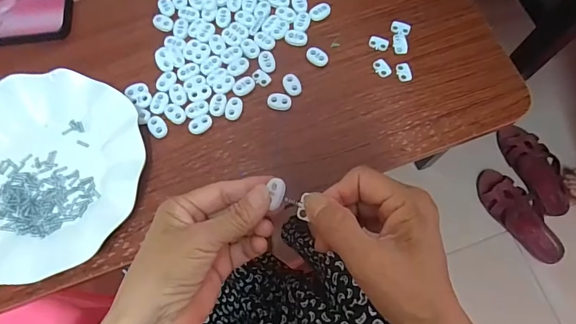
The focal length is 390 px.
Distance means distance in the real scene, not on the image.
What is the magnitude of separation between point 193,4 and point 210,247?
275mm

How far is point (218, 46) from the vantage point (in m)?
0.390

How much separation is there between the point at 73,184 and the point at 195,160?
0.363 ft

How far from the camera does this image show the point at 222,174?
14.13 inches

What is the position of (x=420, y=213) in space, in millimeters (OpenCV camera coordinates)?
(81, 32, 237)

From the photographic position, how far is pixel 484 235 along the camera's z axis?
0.877 meters

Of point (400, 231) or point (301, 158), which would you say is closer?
point (400, 231)

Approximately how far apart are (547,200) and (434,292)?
2.470 feet

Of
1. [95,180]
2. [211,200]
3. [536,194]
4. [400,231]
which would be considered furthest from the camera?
[536,194]

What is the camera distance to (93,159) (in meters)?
0.357

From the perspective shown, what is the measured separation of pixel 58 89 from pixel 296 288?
0.342 meters

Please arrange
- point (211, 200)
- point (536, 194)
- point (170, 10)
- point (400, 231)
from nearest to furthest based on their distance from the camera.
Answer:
point (400, 231)
point (211, 200)
point (170, 10)
point (536, 194)

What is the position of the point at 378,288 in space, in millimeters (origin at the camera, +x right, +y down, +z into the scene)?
(53, 74, 226)

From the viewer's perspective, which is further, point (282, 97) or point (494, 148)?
point (494, 148)

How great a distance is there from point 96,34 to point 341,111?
27.5 cm

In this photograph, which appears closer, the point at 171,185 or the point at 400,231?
the point at 400,231

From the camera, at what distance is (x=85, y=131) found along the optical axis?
0.365 meters

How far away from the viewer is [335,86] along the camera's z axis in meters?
0.380

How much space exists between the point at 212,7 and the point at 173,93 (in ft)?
0.340

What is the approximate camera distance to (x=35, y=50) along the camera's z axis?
40.5 centimetres

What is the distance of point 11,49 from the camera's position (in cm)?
40.6

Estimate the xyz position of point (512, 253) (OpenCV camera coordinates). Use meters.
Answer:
(0.495, 0.202, 0.856)

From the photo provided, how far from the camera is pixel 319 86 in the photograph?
38.0 cm
